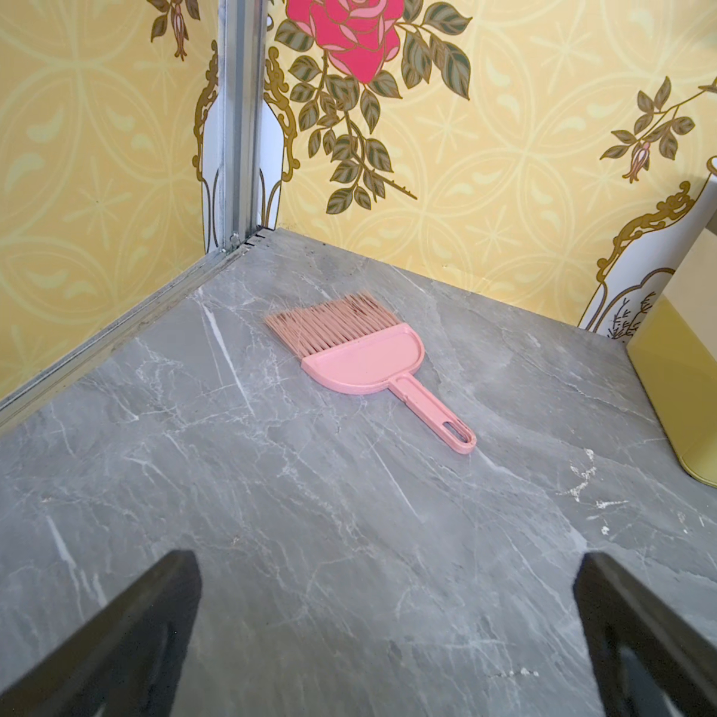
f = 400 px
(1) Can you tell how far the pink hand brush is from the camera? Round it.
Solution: Close to 14 inches.
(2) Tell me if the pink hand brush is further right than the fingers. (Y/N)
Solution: N
